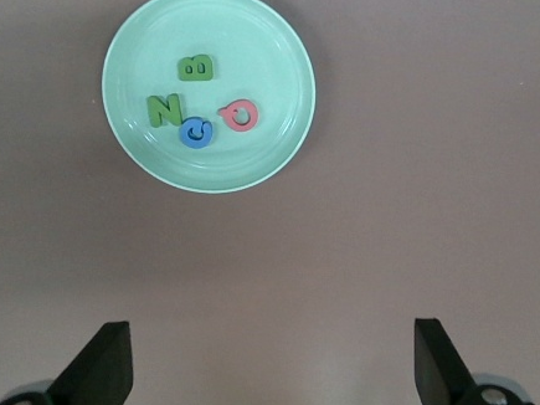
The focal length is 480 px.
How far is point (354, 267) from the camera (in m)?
0.552
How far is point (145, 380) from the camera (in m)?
0.588
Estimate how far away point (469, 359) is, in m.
0.611
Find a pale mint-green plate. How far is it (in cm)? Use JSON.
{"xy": [258, 55], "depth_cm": 45.7}
